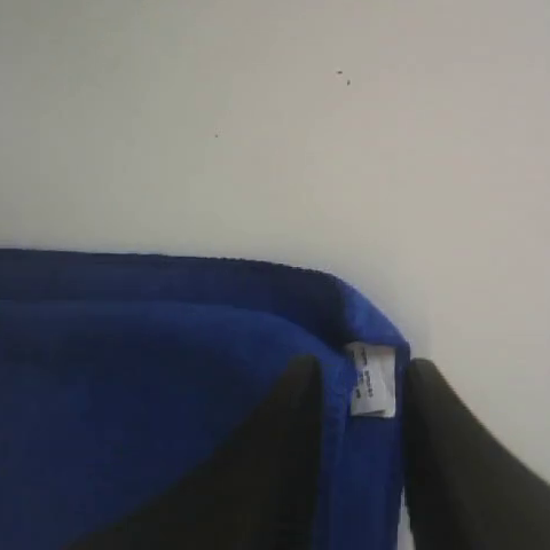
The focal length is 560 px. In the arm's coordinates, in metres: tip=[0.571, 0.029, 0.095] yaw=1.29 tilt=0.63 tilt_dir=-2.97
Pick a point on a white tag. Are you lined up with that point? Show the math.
White tag: at (375, 392)
Where the gripper would land if it went straight down: (429, 389)
Offset right in the picture ≈ -0.019 m
Offset up in the picture ≈ -0.001 m
Picture right, in the arm's axes = (cos(yaw), sin(yaw)) = (cos(1.29), sin(1.29)) = (0.277, 0.961)
Picture up, in the arm's axes = (-sin(yaw), cos(yaw)) = (-0.961, 0.277)
Move = offset right × picture right + offset up × picture up = -0.019 × (0.277, 0.961) + (-0.001) × (-0.961, 0.277) = (-0.004, -0.019) m
Goal = tip + move = (0.571, 0.029) + (-0.004, -0.019) = (0.567, 0.010) m
Distance to move = √((-0.004)² + (-0.019)²) = 0.019 m
Lined up (within 0.02 m)? 0.019 < 0.02, so yes
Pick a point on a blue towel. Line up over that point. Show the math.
Blue towel: at (133, 360)
Where the gripper would land if it went straight down: (429, 389)
Offset right in the picture ≈ -0.121 m
Offset up in the picture ≈ 0.009 m
Picture right, in the arm's axes = (cos(yaw), sin(yaw)) = (cos(1.29), sin(1.29)) = (0.277, 0.961)
Picture up, in the arm's axes = (-sin(yaw), cos(yaw)) = (-0.961, 0.277)
Move = offset right × picture right + offset up × picture up = -0.121 × (0.277, 0.961) + 0.009 × (-0.961, 0.277) = (-0.042, -0.114) m
Goal = tip + move = (0.571, 0.029) + (-0.042, -0.114) = (0.529, -0.085) m
Distance to move = √((-0.042)² + (-0.114)²) = 0.121 m
Already lined up (within 0.02 m)? 0.121 ≥ 0.02, so no
